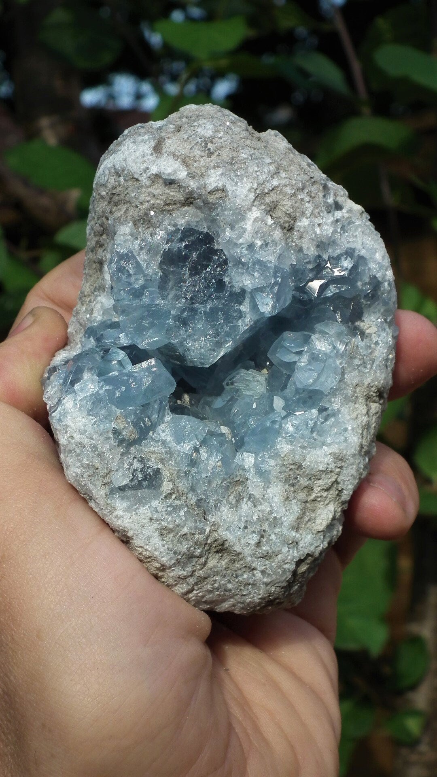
<question>Estimate the mineral specimen's real width, not how big it looks in the image. Roughly is fine.</question>
<answer>0.07 metres</answer>
<question>What length does the mineral specimen have? Roughly is fine.</question>
<answer>0.10 metres</answer>
<question>i need the depth for the mineral specimen
Roughly is fine.</question>
<answer>0.21 metres</answer>
